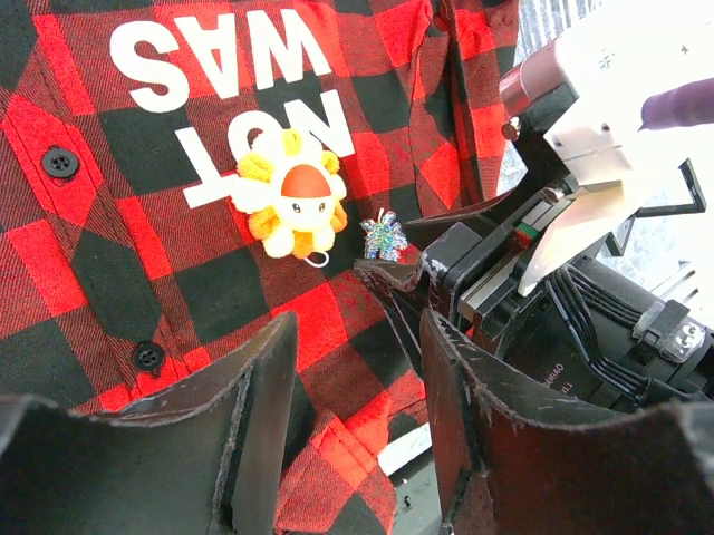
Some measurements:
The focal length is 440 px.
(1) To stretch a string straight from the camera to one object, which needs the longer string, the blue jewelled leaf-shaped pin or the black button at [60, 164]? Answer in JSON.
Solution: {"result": "the blue jewelled leaf-shaped pin"}
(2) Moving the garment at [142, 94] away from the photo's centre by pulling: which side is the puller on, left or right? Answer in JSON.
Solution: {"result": "left"}
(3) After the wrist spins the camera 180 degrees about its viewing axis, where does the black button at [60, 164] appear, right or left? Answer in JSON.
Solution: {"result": "right"}
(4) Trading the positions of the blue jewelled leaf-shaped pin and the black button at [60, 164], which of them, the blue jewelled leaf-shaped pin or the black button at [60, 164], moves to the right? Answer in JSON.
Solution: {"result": "the black button"}
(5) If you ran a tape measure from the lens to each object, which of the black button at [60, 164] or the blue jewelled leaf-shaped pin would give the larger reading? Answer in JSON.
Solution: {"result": "the blue jewelled leaf-shaped pin"}
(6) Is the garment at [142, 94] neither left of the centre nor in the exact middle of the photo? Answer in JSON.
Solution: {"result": "no"}
